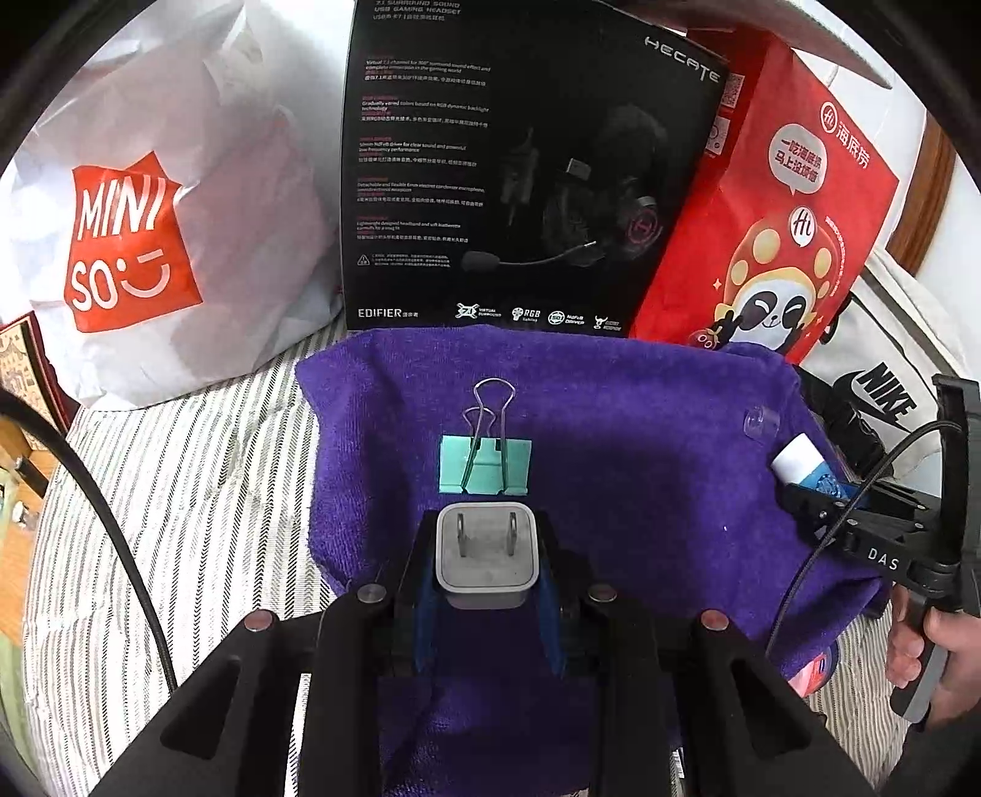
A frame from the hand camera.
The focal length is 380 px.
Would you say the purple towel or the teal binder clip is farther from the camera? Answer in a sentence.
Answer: I'd go with the purple towel.
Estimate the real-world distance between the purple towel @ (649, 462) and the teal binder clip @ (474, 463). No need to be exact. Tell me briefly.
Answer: Looks like 0.10 m.
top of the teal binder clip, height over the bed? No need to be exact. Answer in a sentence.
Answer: It reaches 0.03 m.
